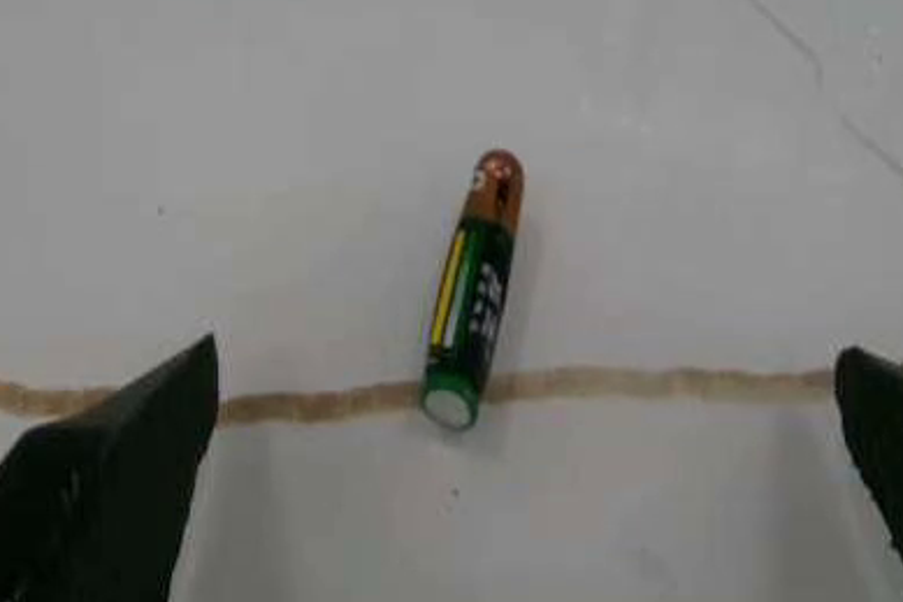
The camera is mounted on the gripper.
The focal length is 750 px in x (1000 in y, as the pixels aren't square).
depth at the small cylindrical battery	5.0 inches
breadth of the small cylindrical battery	0.5 inches
